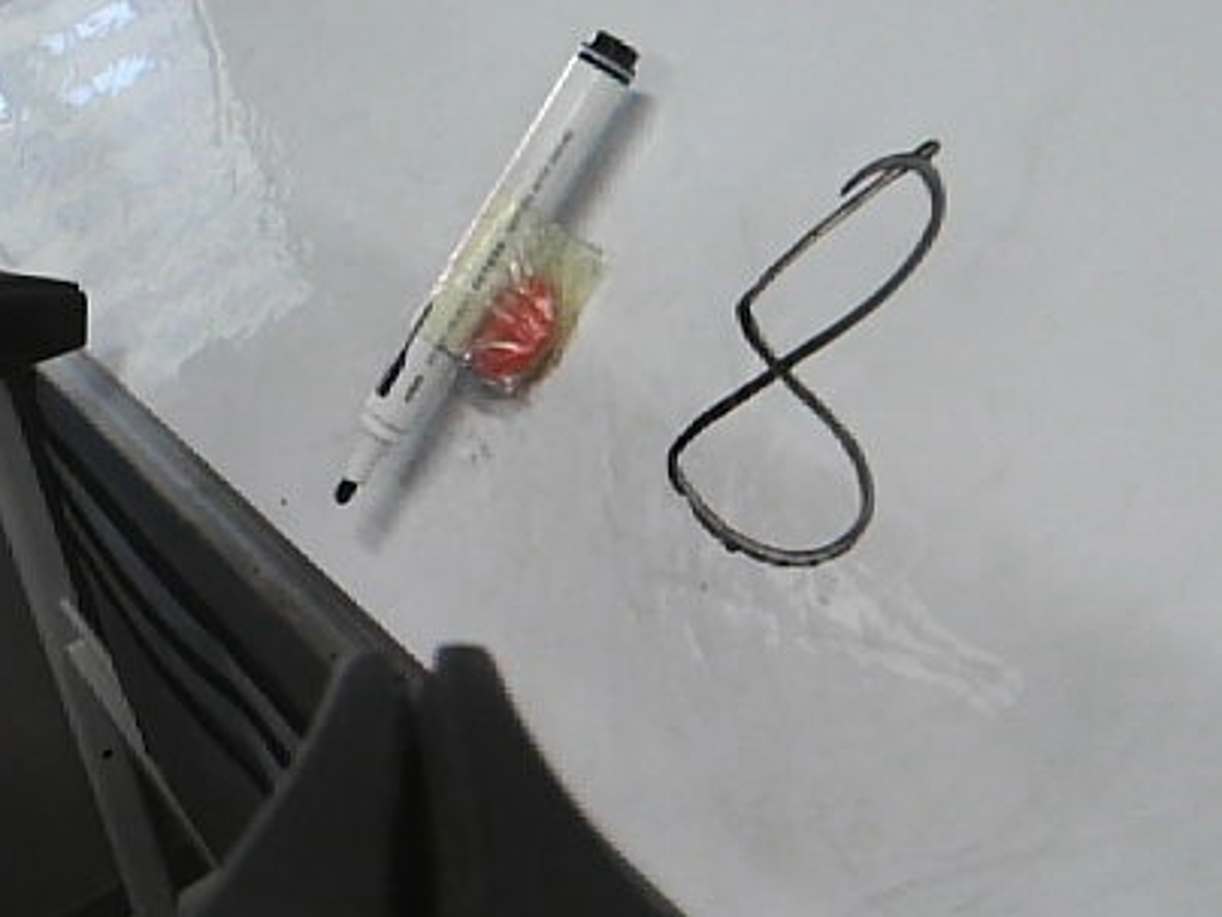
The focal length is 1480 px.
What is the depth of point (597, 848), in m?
0.083
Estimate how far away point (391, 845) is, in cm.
8.4
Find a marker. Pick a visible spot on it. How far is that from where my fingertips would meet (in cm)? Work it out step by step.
Where the fingertips would meet: pixel (420, 758), depth ≈ 11.7 cm
Marker: pixel (576, 113), depth ≈ 38.1 cm
Ahead = object depth − fingertip depth = 38.1 − 11.7 = 26.4 cm
Right of the fingertips ≈ 4.2 cm
Down from the fingertips ≈ -9.4 cm
Total distance = √(ahead² + right² + down²) = √(26.4² + 4.2² + (-9.4)²) = 28.3 cm
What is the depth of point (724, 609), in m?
0.318
